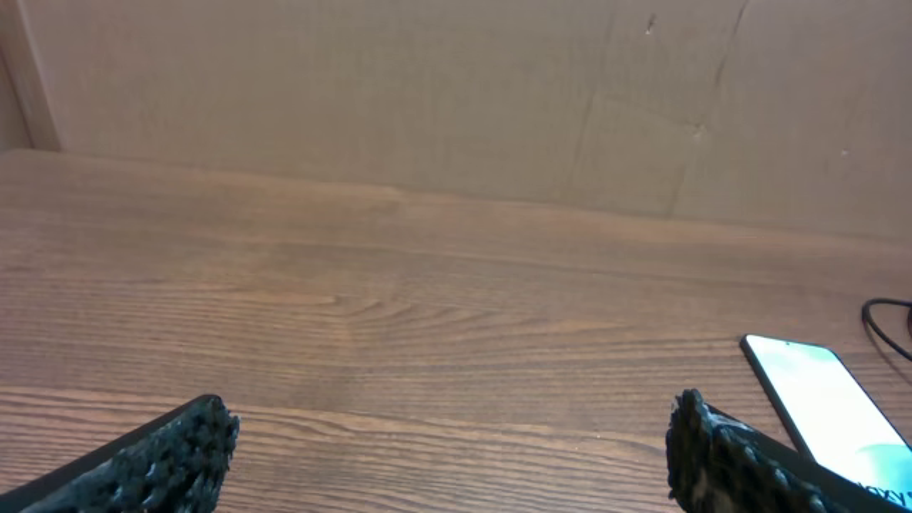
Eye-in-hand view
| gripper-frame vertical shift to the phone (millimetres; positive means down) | 176 |
